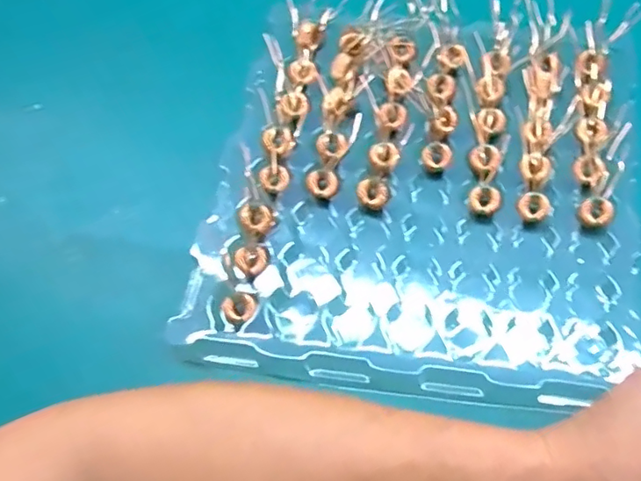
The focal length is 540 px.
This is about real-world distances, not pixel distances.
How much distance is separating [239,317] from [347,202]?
0.10 m

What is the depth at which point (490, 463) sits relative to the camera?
24.4 centimetres

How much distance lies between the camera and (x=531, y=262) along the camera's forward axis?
34.0 centimetres

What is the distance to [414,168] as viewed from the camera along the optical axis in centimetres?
38.2

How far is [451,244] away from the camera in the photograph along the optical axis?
14.15 inches

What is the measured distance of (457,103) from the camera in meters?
0.40

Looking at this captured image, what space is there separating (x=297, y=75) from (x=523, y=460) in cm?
32.2

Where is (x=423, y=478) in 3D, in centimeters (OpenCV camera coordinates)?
(5.0, 11.6, 24.8)

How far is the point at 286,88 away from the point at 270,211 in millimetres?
97

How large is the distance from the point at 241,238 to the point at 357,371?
0.392 ft

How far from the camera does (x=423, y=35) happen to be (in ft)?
1.37

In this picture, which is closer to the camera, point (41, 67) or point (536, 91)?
point (536, 91)

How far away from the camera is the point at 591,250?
33.2 centimetres

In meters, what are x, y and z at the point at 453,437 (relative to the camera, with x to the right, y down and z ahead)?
(0.066, 0.098, 0.253)

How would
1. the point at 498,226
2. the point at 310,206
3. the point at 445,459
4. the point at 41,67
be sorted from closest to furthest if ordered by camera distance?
the point at 445,459 → the point at 498,226 → the point at 310,206 → the point at 41,67

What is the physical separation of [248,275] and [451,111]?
0.19 metres

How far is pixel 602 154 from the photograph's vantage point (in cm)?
34.7

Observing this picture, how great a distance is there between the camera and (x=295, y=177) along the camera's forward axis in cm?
39.1

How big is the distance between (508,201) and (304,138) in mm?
154

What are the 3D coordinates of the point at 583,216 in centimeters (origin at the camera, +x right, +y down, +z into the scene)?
(17.5, -1.6, 33.4)

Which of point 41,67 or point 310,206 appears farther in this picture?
point 41,67

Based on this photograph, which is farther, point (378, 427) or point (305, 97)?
point (305, 97)

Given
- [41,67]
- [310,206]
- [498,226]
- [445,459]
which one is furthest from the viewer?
[41,67]
